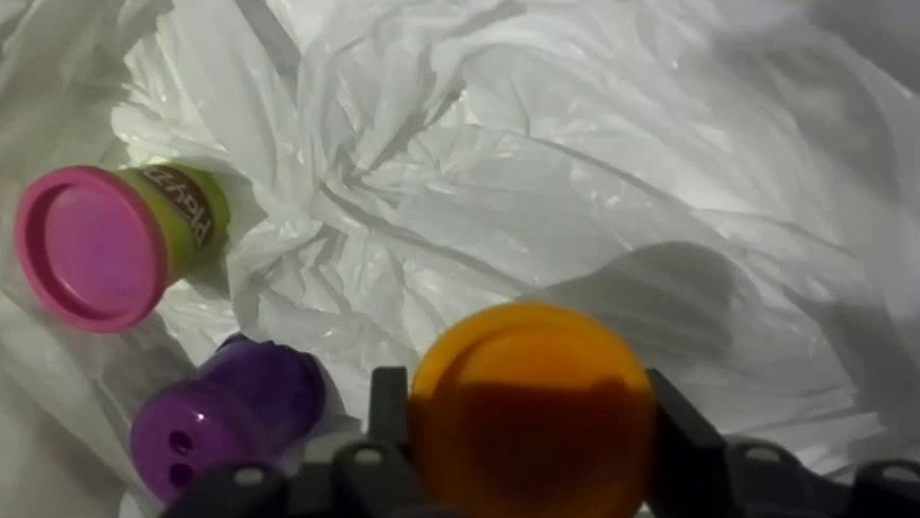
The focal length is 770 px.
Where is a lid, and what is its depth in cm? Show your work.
Location: (532, 347)
Edge pixels: (438, 340), (636, 512)
Size in the image = sqrt((636 - 438)**2 + (512 - 340)**2) = 262 px
Actual size ~ 5.0 cm
Depth = focal length * actual size / size in the image = 770 * 5.0 / 262 = 14.7 cm
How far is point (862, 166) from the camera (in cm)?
18.6
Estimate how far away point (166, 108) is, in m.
0.26
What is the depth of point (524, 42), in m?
0.21
